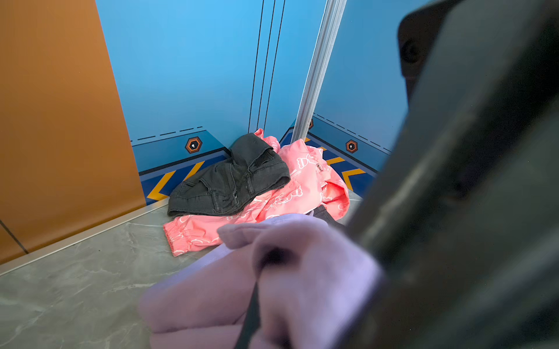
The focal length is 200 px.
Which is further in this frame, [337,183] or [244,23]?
[337,183]

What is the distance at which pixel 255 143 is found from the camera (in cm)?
56.2

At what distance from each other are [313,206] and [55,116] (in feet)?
1.564

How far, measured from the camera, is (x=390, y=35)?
0.542 m

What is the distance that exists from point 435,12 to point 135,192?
560 mm

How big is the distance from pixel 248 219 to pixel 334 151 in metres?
0.487

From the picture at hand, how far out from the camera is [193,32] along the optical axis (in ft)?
1.272

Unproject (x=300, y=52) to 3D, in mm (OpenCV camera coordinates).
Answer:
(87, -355, 628)

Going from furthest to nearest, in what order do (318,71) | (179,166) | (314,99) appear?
(314,99), (318,71), (179,166)

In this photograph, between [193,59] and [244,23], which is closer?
[193,59]

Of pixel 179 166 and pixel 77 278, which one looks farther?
pixel 179 166

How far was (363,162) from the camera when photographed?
700 mm

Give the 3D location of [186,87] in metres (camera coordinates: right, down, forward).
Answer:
(-0.191, -0.172, 0.430)

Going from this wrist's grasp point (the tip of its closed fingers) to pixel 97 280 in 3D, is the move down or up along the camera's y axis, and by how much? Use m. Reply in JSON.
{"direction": "down", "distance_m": 0.126}

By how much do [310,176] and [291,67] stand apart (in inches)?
14.42

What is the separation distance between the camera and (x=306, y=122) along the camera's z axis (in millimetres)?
797

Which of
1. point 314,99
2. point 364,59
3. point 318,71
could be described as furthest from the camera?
point 314,99

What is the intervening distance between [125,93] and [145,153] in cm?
12.5

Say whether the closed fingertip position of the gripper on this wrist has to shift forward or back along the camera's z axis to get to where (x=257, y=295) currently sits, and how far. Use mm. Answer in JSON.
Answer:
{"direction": "back", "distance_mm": 25}

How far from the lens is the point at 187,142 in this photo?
497 millimetres

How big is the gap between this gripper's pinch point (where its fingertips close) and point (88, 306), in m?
0.392

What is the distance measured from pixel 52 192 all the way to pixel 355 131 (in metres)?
0.781

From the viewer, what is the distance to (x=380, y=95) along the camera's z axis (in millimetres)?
601

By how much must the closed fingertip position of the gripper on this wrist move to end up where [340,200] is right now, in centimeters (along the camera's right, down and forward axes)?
(19.3, 2.8, 46.4)

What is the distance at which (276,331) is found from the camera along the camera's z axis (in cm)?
5.6

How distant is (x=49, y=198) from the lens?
35.3 centimetres

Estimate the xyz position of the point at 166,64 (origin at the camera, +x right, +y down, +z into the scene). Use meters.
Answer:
(-0.207, -0.195, 0.382)
